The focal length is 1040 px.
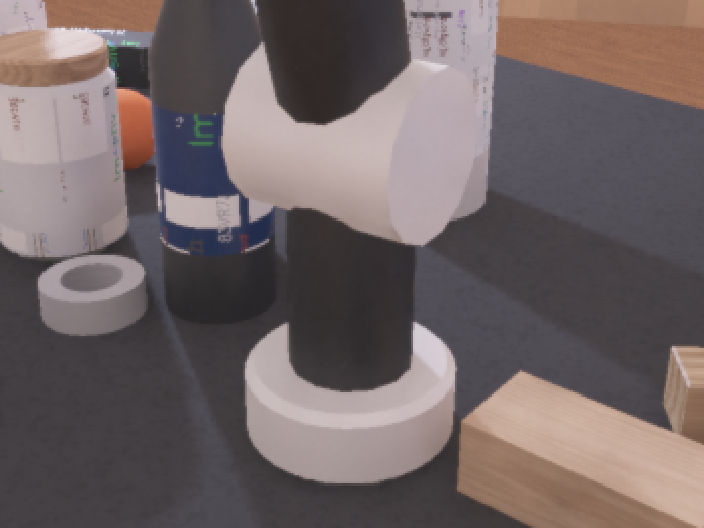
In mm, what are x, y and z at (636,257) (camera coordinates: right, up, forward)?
(171, 4, 617)

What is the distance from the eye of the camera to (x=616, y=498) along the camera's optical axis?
37.8cm

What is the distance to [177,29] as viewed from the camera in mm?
485

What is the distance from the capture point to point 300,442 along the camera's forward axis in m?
0.42

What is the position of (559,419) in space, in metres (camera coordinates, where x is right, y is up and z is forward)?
(0.083, -0.062, 0.415)

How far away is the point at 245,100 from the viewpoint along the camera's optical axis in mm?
392

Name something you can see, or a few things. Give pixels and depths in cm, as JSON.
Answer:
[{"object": "jar", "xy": [53, 142], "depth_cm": 57.2}]

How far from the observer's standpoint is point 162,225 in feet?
1.76

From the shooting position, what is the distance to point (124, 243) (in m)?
0.63

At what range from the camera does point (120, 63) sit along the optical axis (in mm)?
894

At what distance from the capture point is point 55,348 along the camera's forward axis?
1.728ft
